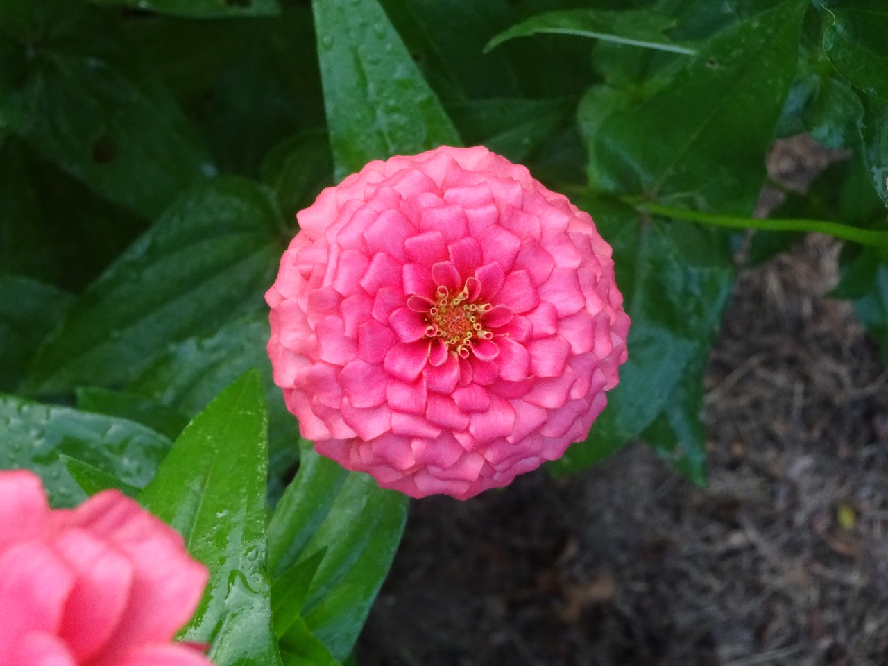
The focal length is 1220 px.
<question>depth from camera for the pink petal located at (368, 419)</question>
<answer>20.7 cm</answer>
<question>Tell me if the pink zinnia flower located at (444, 322) would slide into a 20 cm opening without touching the sides. Reply YES or NO.</question>
<answer>YES</answer>
<question>Measure the width of the ring of yellow stamens located at (456, 320) from the image.</question>
<answer>1.2 cm</answer>
<question>Which sits further from the lens, the shaded leaf located at (168, 288) or the pink zinnia flower located at (444, 322)?</question>
<answer>the shaded leaf</answer>
